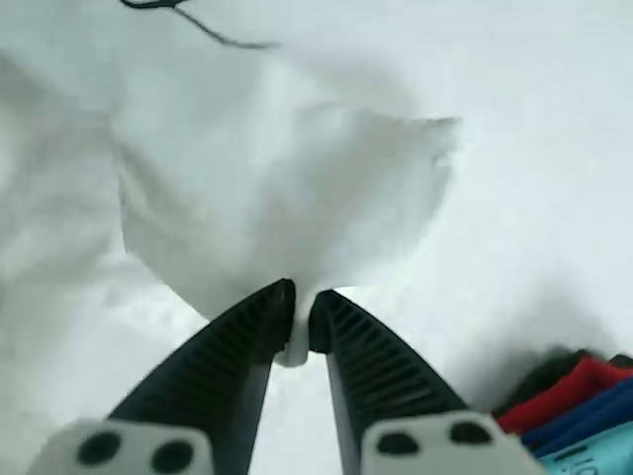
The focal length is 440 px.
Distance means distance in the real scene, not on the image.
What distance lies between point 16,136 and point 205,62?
10.0 centimetres

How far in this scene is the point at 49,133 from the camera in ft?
0.737

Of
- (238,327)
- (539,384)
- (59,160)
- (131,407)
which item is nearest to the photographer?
(131,407)

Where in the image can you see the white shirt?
(297, 198)

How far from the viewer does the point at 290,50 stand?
0.244 meters

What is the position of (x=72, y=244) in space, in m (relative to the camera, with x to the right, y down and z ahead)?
(-0.130, 0.003, 0.229)

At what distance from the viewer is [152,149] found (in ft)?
0.722

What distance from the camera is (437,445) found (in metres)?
0.074

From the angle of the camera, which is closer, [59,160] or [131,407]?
[131,407]

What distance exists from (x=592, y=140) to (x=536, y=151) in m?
0.040

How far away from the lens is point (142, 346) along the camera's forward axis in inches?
9.36

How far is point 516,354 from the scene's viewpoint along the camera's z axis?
276 mm

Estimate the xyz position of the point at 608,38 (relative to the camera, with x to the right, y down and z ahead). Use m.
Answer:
(0.178, -0.126, 0.280)

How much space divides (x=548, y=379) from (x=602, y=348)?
0.042 meters

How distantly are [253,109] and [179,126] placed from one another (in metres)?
0.038

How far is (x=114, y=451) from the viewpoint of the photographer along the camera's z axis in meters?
0.071

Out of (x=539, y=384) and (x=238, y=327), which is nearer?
(x=238, y=327)

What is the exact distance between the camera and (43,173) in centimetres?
22.5
